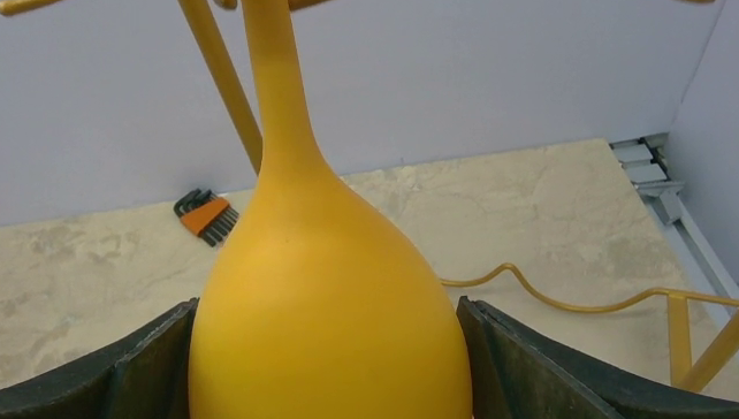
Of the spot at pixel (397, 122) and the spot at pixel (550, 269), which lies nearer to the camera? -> the spot at pixel (550, 269)
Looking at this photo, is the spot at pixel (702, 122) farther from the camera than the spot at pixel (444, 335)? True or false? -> true
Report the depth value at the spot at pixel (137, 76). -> roughly 439 millimeters
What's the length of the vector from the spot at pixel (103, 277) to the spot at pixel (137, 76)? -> roughly 204 millimeters
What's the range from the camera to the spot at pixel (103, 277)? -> roughly 487 millimeters
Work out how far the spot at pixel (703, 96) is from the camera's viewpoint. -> roughly 470 millimeters
